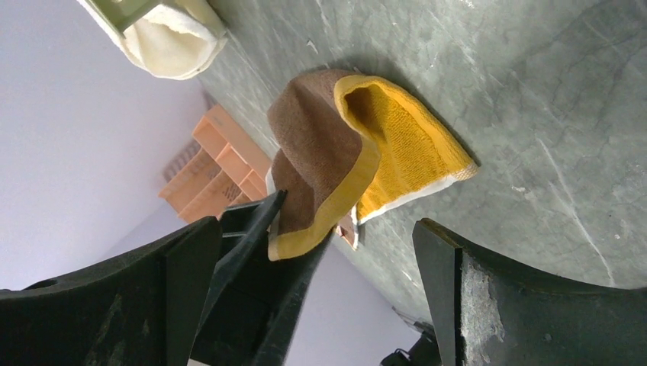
1. side-to-side offset of the plain cream-white cloth towel @ (172, 42) from fingertips
Measure in inches.
6.3 left
2. From the tips of the fingers, how far forward along the approach axis is the plain cream-white cloth towel @ (172, 42)? Measure in inches.
9.9
